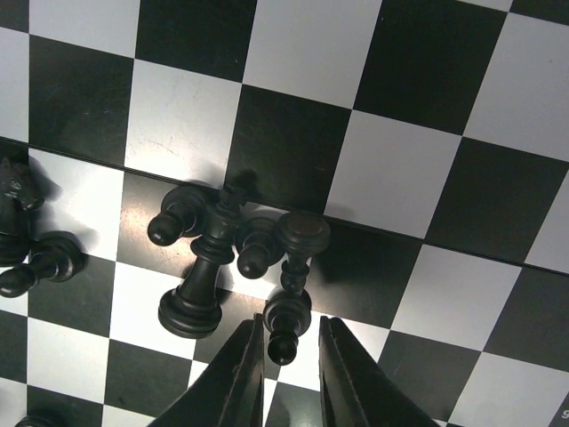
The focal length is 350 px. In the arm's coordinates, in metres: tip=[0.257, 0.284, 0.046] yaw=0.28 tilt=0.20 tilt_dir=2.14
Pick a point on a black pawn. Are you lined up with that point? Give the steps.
Black pawn: at (179, 220)
Spot straight below the gripper: (291, 332)
Offset right in the picture ≈ -0.029 m
Offset up in the picture ≈ 0.031 m
Picture right, in the arm's axes = (cos(yaw), sin(yaw)) = (cos(0.28), sin(0.28)) = (0.961, 0.276)
Picture up, in the arm's axes = (-sin(yaw), cos(yaw)) = (-0.276, 0.961)
Move = offset right × picture right + offset up × picture up = -0.029 × (0.961, 0.276) + 0.031 × (-0.276, 0.961) = (-0.036, 0.022) m
New position = tip + move = (0.257, 0.284) + (-0.036, 0.022) = (0.221, 0.306) m
Length of the move = √((-0.036)² + 0.022²) = 0.042 m
Lined up (within 0.02 m)? 0.042 ≥ 0.02, so no
